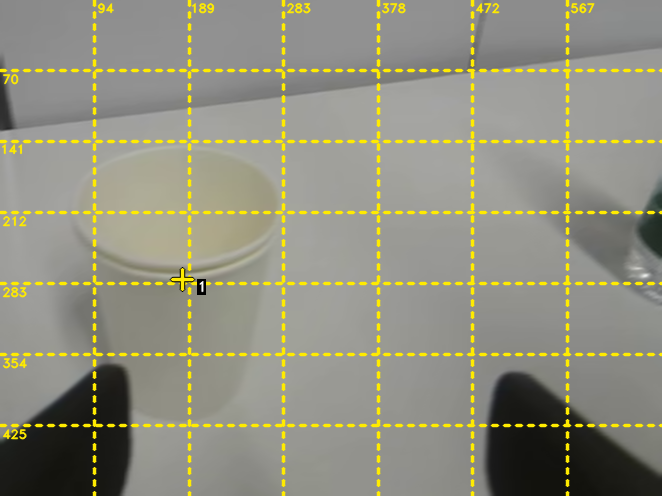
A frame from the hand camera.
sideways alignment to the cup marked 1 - 0.039m left
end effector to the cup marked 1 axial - 0.075m
